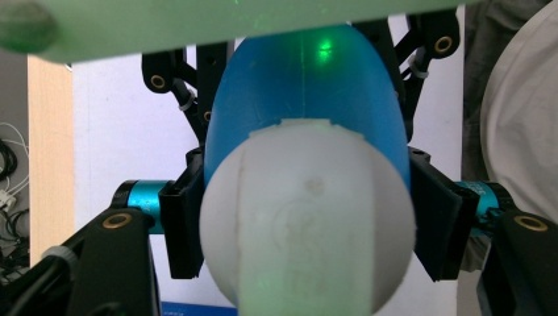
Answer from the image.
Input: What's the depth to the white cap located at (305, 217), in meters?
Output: 0.044m from the camera.
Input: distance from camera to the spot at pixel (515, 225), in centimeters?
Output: It's 6.5cm away.
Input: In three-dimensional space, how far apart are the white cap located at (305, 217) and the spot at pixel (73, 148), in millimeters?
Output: I get 457mm.
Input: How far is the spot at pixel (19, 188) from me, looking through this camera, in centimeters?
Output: 115.0cm.
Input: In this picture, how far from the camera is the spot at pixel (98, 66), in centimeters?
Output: 38.6cm from the camera.
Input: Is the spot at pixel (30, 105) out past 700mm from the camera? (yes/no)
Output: no
